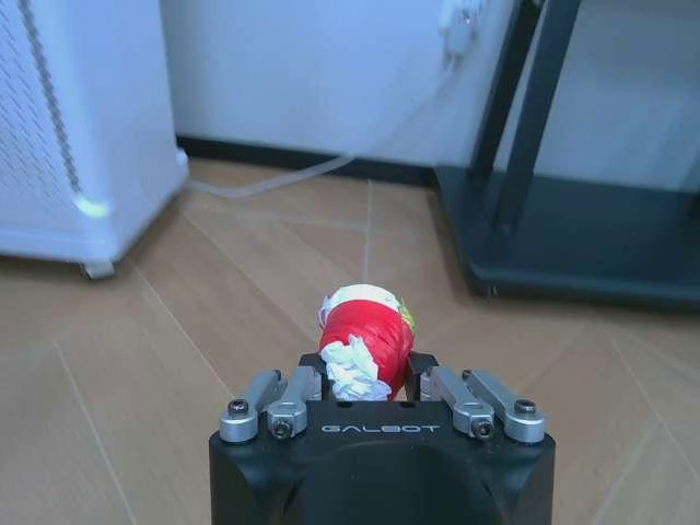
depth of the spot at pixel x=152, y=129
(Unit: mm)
Around 697 mm
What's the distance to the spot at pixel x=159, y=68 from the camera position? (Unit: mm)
Around 694 mm
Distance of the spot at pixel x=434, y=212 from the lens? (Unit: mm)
Around 944 mm
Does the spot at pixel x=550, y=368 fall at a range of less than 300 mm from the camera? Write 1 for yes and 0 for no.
0
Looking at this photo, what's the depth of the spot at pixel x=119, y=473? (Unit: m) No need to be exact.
Around 0.42 m
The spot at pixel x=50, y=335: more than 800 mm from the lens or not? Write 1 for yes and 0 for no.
0
